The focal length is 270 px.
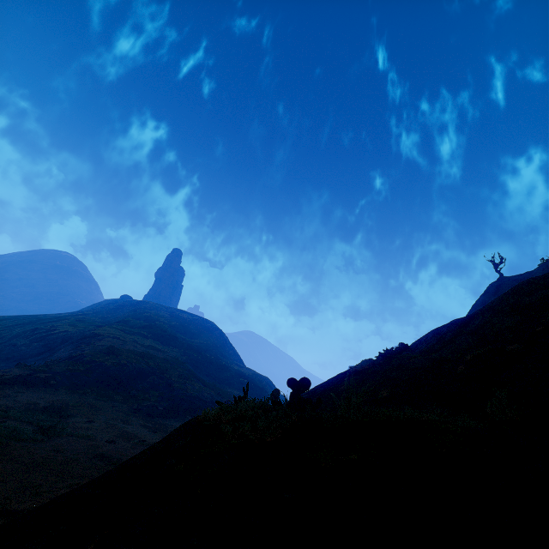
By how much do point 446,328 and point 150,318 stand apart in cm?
6522

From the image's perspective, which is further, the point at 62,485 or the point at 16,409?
the point at 16,409

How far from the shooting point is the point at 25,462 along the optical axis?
27.5 feet

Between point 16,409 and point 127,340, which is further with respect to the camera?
point 127,340

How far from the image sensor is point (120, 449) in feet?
40.7

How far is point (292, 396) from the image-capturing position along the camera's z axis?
3461mm

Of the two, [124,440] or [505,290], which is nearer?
[124,440]

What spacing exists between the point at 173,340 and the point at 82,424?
43965mm

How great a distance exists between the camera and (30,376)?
23.3 metres

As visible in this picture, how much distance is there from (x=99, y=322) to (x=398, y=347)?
224 ft

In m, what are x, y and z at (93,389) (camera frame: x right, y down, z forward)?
(-16.83, 10.63, 25.47)

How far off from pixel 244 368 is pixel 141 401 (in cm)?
4340

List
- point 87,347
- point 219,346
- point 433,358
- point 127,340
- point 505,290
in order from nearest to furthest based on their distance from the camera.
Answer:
point 433,358 → point 505,290 → point 87,347 → point 127,340 → point 219,346

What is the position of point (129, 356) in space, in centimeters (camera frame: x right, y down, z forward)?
(-1789, 1008, 3378)

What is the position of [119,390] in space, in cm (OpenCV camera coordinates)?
(-1525, 1145, 2703)

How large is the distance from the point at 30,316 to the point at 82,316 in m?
10.2

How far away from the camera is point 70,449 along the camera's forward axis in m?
10.7

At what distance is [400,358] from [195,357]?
53.6 m

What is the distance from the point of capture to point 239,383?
187 ft

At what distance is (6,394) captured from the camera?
19.8 meters

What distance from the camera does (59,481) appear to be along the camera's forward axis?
24.2 feet

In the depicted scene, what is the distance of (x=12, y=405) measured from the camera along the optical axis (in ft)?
56.6

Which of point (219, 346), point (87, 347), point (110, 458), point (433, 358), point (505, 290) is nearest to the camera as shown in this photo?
point (433, 358)
